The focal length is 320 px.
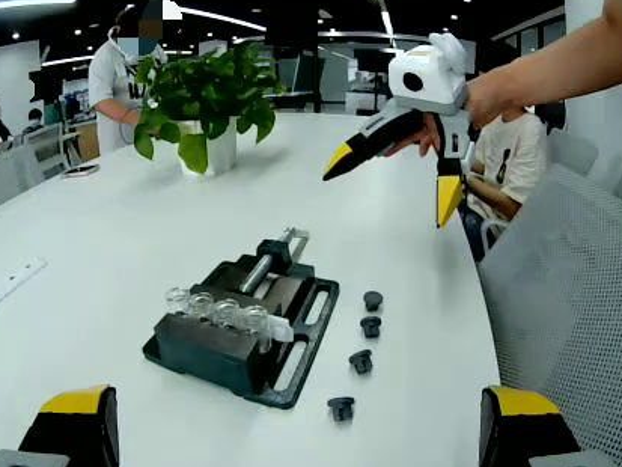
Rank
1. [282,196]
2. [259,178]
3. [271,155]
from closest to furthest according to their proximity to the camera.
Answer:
[282,196] < [259,178] < [271,155]

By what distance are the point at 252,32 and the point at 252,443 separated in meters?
6.542

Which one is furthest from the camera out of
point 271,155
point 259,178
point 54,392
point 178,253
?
point 271,155

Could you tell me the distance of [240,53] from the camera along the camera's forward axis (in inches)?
23.81

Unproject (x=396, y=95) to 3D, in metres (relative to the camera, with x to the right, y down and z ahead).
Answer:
(0.098, -0.156, 0.328)

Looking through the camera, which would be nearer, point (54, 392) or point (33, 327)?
point (54, 392)

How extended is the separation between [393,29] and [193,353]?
6698 millimetres

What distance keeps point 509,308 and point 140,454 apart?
0.358 m

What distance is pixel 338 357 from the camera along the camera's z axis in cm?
24.8

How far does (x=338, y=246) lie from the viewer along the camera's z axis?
0.415 meters

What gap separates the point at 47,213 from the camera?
55.5cm

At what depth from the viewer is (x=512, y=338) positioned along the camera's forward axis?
10.14 inches

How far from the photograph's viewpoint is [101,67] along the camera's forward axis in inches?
43.16

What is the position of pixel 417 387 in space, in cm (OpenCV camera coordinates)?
(8.5, 11.8, 21.7)

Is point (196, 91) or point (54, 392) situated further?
point (196, 91)

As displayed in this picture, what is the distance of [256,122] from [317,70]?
1.342m

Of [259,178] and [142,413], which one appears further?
[259,178]

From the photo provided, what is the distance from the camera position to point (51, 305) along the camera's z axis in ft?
0.937

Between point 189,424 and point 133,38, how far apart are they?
1.689 metres

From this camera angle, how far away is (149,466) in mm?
149

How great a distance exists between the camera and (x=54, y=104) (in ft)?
8.441

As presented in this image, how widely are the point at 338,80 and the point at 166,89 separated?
16.171 ft

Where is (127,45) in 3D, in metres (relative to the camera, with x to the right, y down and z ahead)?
(-0.876, -0.949, 1.178)
